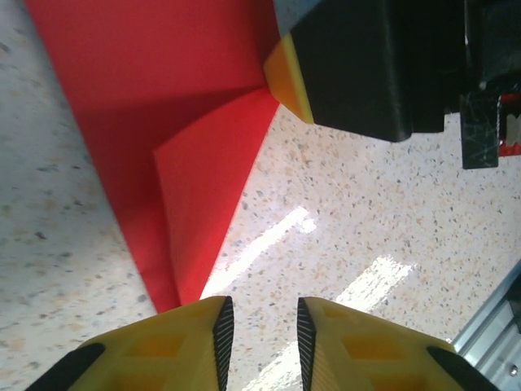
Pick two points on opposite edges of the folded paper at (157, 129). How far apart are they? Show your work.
Real size ≈ 8.3 cm
Edge pixels: (92, 157), (265, 84)
Size in the image = sqrt((265 - 92)^2 + (157 - 84)^2) = 188 px
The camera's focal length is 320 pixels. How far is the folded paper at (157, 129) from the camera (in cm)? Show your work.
Distance = focal length * real size / size in the image = 320 * 8.3 / 188 = 14.1 cm
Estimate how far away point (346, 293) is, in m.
0.192
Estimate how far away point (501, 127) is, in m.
0.087
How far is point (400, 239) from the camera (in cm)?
20.7
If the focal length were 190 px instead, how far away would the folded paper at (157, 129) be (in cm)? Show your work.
Distance = focal length * real size / size in the image = 190 * 8.3 / 188 = 8.4 cm
